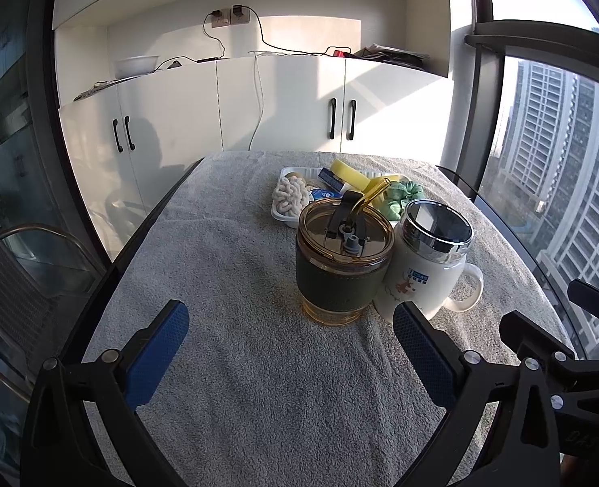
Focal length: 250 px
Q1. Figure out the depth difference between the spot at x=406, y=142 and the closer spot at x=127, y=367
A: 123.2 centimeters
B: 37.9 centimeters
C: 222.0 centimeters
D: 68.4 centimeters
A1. D

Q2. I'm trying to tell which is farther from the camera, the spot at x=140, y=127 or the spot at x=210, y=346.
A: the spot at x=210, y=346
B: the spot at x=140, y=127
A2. B

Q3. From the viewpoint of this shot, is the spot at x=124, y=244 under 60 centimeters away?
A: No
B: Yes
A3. A

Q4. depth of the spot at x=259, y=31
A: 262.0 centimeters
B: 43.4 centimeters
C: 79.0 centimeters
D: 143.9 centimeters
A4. C

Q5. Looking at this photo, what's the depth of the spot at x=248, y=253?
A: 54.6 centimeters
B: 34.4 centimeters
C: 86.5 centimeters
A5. B

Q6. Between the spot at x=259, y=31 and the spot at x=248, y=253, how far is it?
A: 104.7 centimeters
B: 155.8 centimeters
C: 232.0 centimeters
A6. A

